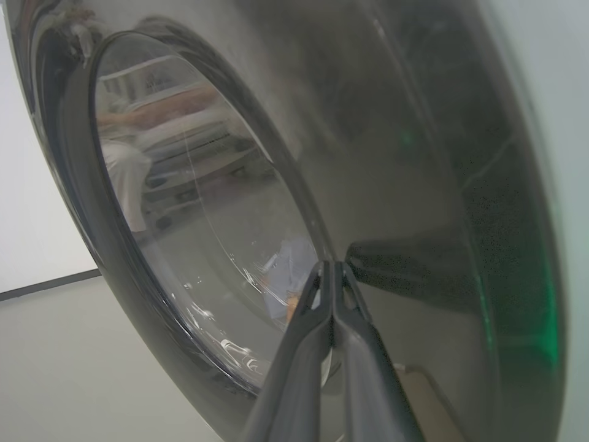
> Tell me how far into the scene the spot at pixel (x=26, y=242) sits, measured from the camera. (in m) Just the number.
1.477
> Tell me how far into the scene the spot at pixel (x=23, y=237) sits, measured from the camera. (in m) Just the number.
1.464
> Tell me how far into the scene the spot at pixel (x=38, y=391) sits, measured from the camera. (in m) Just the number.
0.862
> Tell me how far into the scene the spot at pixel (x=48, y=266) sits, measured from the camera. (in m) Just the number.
1.525
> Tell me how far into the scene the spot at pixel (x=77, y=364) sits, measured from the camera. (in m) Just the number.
0.933
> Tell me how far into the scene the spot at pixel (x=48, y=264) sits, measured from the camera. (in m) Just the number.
1.522
